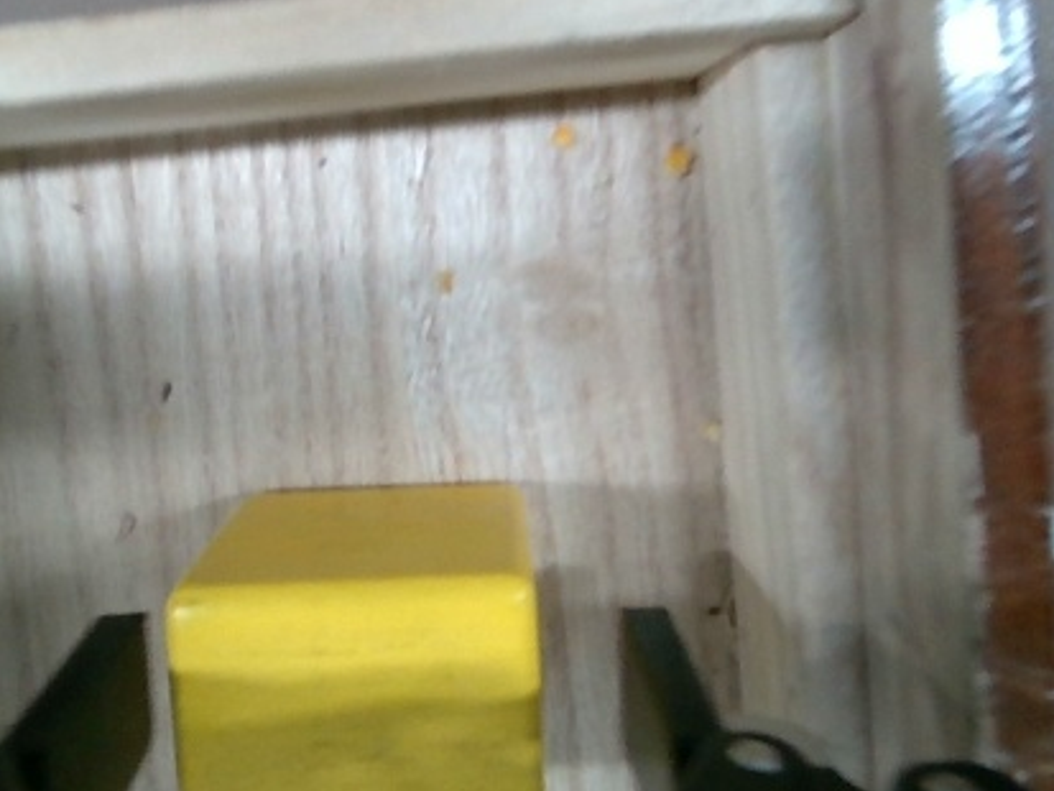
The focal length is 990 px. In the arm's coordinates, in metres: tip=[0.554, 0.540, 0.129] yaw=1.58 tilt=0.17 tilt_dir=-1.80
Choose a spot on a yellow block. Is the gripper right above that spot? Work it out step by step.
Yellow block: pixel (350, 631)
Spot straight below the gripper: (385, 644)
Error right in the picture ≈ 0.004 m
Error up in the picture ≈ 0.017 m
Picture right, in the arm's axes = (cos(yaw), sin(yaw)) = (cos(1.58), sin(1.58)) = (-0.009, 1.000)
Picture up, in the arm's axes = (-sin(yaw), cos(yaw)) = (-1.000, -0.009)
Move = error right · picture right + error up · picture up = 0.004 · (-0.009, 1.000) + 0.017 · (-1.000, -0.009) = (-0.017, 0.004) m
New position = tip + move = (0.554, 0.540) + (-0.017, 0.004) = (0.537, 0.544) m
Distance to move = √((-0.017)² + 0.004²) = 0.017 m
Lined up (within 0.02 m)? 0.017 < 0.02, so yes
